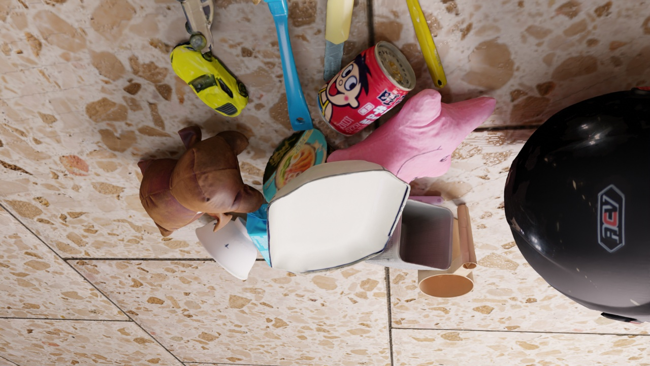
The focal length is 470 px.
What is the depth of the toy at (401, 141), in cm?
56.1
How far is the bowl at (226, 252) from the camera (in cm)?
77.4
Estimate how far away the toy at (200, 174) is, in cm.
63.7
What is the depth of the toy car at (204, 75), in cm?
54.0
